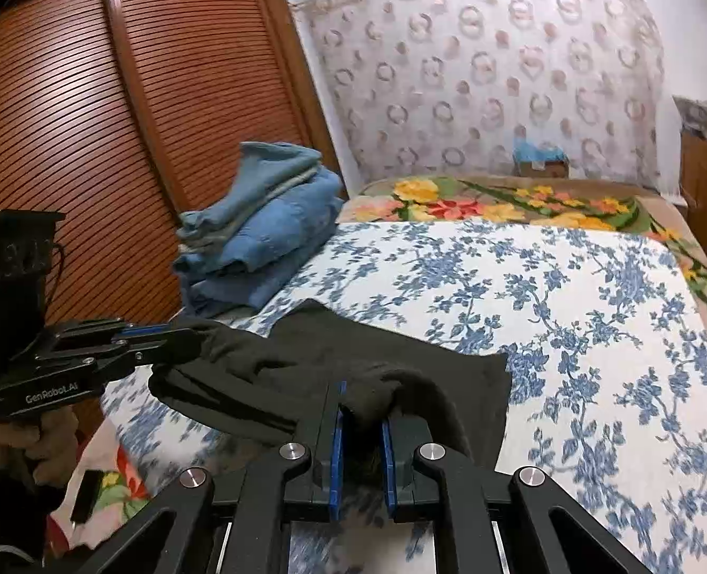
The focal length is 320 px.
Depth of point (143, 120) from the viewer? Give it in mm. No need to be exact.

724

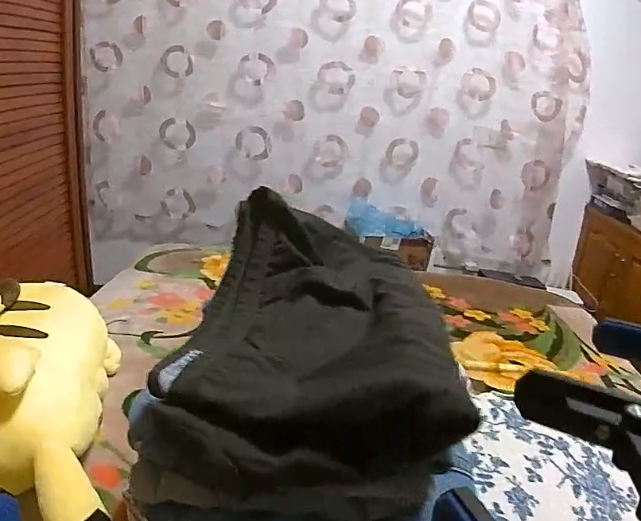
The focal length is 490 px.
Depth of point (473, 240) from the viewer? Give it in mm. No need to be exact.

2129

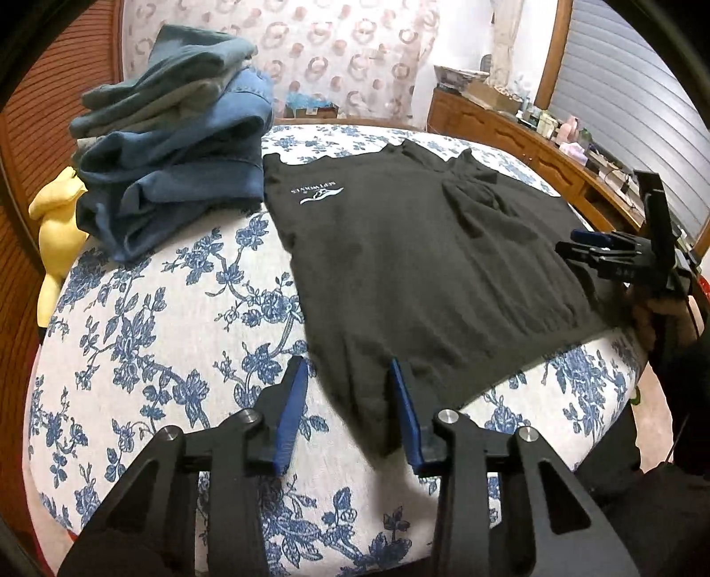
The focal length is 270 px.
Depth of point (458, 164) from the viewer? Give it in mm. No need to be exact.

298

